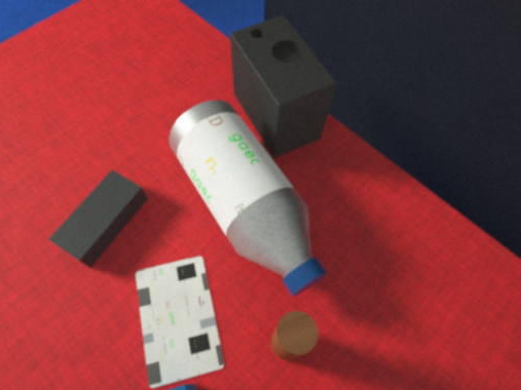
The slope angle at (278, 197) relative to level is 18°.
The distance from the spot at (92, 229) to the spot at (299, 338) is 0.179 m.
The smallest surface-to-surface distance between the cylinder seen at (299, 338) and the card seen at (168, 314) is 0.036 m.
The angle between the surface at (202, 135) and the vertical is 70°.
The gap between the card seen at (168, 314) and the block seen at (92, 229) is 0.034 m.
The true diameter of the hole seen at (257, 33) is 0.011 m.
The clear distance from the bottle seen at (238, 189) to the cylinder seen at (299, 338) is 0.016 m.
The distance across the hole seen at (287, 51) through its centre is 0.025 m.
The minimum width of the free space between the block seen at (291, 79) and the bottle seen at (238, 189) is 0.016 m.
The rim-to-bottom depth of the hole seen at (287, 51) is 0.008 m.
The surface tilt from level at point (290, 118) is 90°.
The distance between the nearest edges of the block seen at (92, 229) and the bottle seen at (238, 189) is 0.037 m.
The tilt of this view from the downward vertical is 26°.
